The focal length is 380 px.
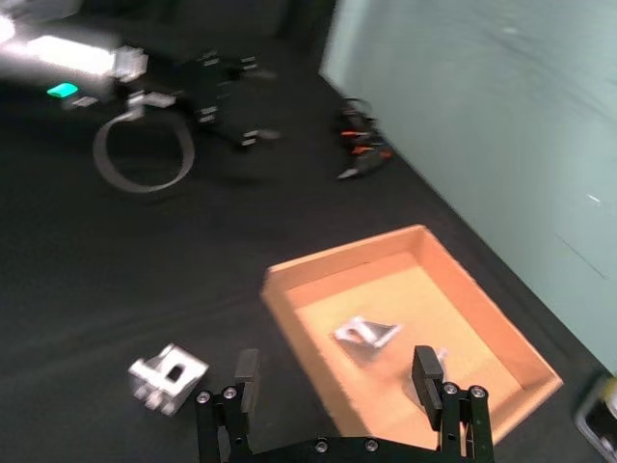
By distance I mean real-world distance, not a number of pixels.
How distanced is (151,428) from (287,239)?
0.219 metres

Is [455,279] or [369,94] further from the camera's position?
[369,94]

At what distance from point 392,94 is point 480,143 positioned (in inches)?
11.27

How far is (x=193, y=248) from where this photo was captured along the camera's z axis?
14.49 inches

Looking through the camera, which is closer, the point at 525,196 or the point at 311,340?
the point at 311,340

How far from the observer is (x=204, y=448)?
120 mm

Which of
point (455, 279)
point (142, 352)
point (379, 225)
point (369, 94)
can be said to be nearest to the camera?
point (142, 352)

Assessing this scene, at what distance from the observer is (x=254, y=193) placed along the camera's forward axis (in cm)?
44.8

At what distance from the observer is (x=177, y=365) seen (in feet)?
0.919

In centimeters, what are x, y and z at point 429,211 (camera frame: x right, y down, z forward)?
(17.0, -2.9, 53.0)

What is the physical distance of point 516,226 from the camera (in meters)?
0.760

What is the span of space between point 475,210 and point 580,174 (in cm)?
21.7

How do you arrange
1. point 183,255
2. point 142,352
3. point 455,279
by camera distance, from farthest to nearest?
point 455,279
point 183,255
point 142,352

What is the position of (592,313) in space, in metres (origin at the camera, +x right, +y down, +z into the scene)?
(0.507, 0.145, 0.670)

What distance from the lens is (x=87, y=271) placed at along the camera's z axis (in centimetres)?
31.9

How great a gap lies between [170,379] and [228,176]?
0.831ft

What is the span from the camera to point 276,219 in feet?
1.410

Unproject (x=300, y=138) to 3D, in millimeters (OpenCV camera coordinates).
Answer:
(-11, -139, 562)

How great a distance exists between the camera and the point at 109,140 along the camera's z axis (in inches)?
17.15

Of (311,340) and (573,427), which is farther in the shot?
(573,427)

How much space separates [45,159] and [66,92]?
0.104 meters

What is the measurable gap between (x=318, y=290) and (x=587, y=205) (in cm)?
55.4

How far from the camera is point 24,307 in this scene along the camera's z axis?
28.5 centimetres
